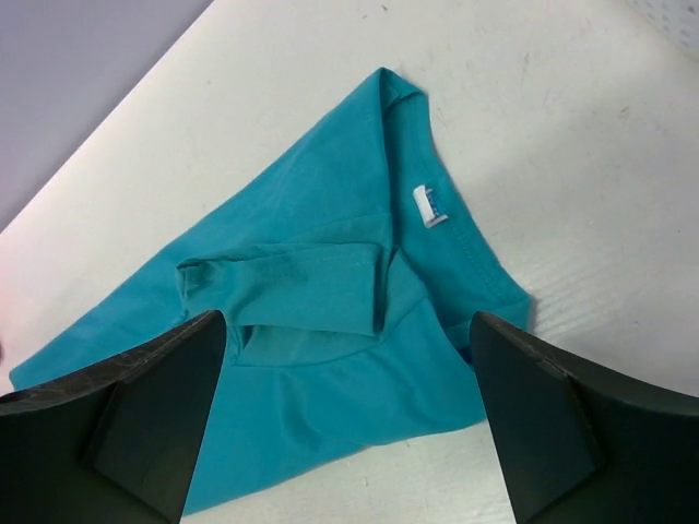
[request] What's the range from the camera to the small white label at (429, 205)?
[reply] 10.5 inches
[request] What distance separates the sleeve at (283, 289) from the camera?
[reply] 11.4 inches
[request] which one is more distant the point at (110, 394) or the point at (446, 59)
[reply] the point at (446, 59)
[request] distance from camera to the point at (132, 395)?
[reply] 3.5 inches
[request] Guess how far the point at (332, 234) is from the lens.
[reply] 11.5 inches
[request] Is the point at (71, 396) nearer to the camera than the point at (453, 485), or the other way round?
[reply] the point at (71, 396)
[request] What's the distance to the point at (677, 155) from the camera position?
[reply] 8.1 inches
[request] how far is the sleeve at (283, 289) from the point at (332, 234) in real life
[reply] 2.0 inches
